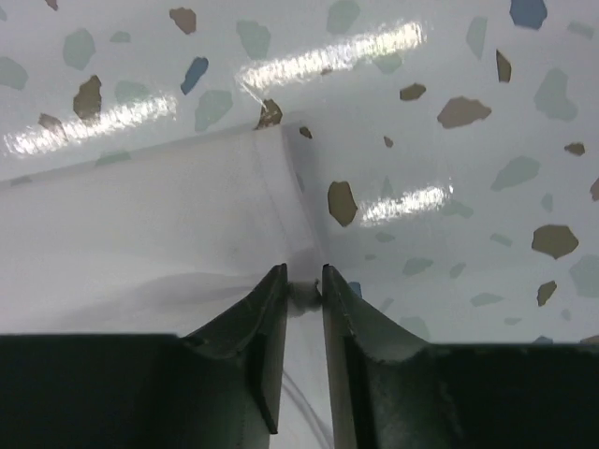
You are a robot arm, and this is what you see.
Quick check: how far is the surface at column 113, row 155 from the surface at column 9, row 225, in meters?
About 0.063 m
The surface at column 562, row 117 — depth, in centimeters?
About 14.8 cm
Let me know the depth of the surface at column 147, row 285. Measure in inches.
About 6.9 in
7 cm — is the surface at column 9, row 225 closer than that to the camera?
No
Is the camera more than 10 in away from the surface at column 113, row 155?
No
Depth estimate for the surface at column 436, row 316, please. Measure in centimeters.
About 17.8 cm
